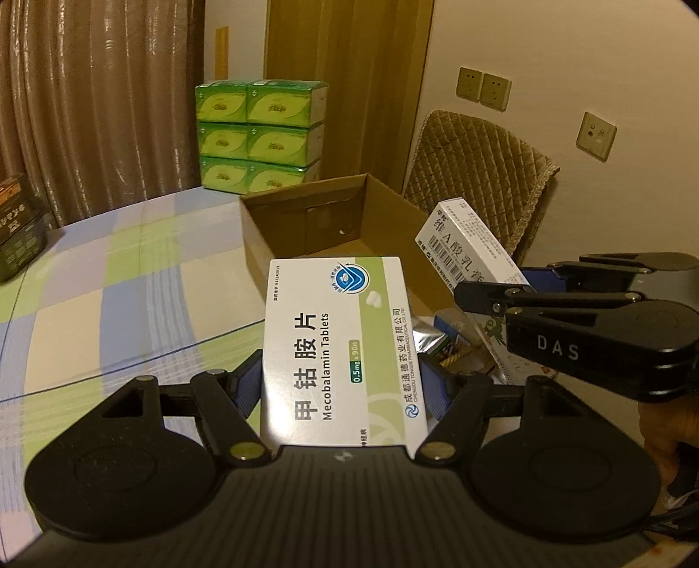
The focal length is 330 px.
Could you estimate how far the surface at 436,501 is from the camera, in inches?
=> 1.8 inches
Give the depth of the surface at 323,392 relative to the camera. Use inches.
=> 5.0 inches
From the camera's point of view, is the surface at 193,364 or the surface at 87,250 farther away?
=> the surface at 87,250
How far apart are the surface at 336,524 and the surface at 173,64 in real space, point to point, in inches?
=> 60.4 inches
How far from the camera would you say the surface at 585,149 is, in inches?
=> 20.6 inches
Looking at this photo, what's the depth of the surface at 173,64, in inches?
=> 39.9 inches
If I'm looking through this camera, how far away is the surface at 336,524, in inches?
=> 1.6 inches
